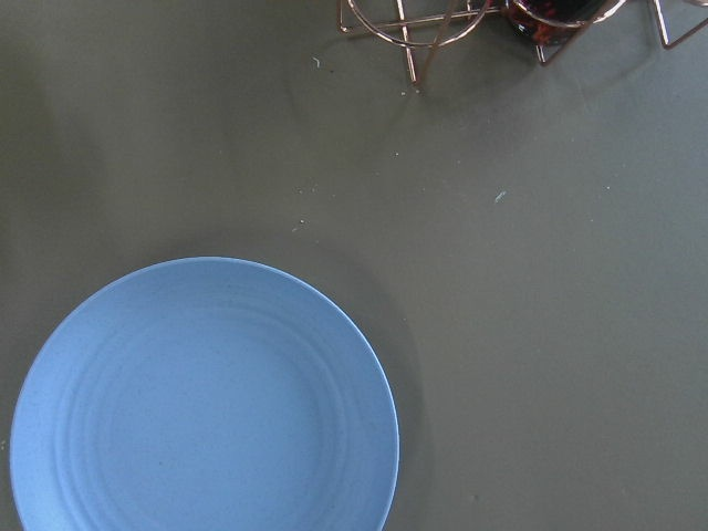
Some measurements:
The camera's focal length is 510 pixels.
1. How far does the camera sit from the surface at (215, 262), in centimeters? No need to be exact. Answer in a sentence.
The camera is separated from the surface at (215, 262) by 31 centimeters.
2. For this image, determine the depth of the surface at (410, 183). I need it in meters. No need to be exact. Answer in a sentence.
The surface at (410, 183) sits 0.34 meters from the camera.
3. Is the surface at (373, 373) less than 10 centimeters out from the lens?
no
